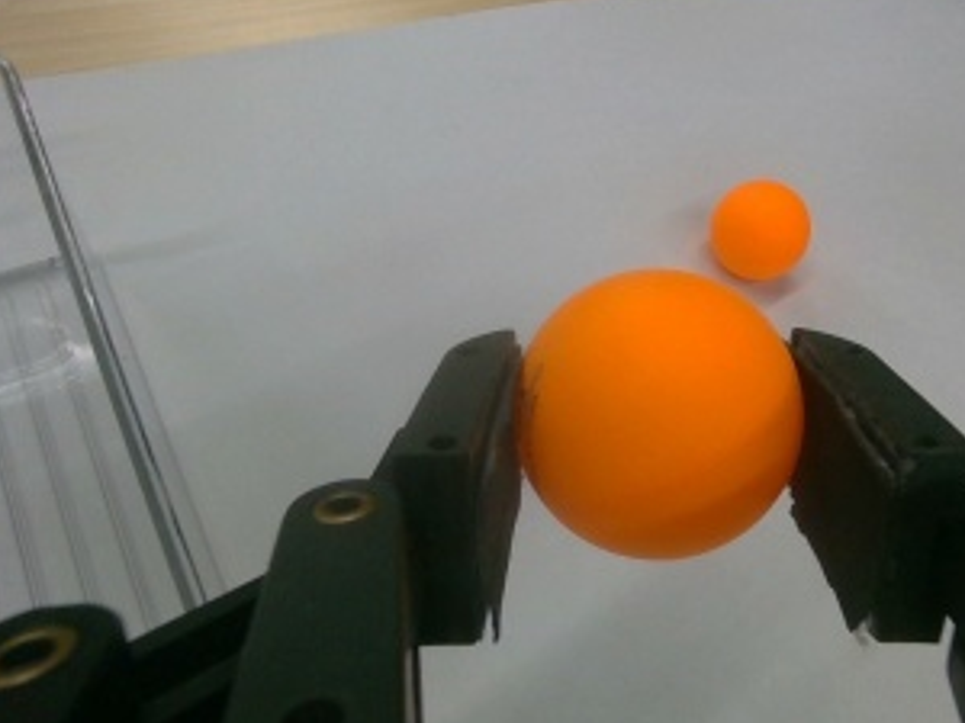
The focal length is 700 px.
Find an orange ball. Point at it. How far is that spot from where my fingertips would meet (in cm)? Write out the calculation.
Where the fingertips would meet: at (649, 383), depth ≈ 11.2 cm
Orange ball: at (763, 220), depth ≈ 26.5 cm
Ahead = object depth - fingertip depth = 26.5 - 11.2 = 15.3 cm
Right of the fingertips ≈ 5.8 cm
Down from the fingertips ≈ -5.3 cm
Distance = √(ahead² + right² + down²) = √(15.3² + 5.8² + (-5.3)²) = 17.2 cm
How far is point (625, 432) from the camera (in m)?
0.073
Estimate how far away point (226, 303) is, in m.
0.229
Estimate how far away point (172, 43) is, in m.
0.333
